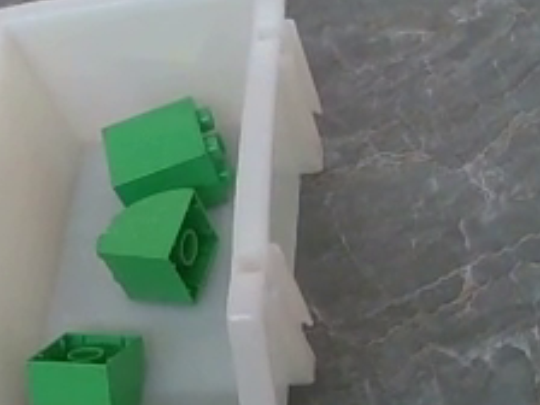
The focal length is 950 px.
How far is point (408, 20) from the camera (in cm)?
40.1
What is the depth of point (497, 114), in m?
0.361
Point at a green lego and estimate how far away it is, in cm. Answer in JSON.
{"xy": [85, 377], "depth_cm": 31.7}
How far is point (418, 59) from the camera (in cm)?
38.7
